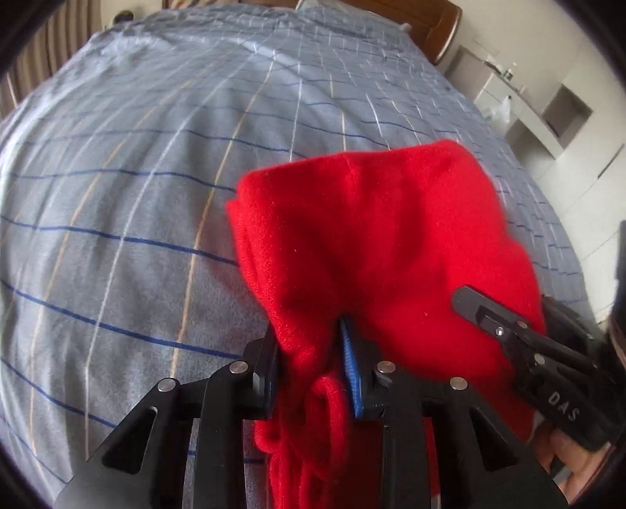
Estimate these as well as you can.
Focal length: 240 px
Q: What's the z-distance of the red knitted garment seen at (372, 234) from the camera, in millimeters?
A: 140 mm
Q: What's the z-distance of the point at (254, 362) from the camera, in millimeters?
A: 82 mm
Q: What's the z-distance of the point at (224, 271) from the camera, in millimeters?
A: 124 mm
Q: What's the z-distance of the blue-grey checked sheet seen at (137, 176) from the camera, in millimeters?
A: 134 mm
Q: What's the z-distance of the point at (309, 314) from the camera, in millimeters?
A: 105 mm
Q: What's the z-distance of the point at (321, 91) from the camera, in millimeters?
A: 259 mm
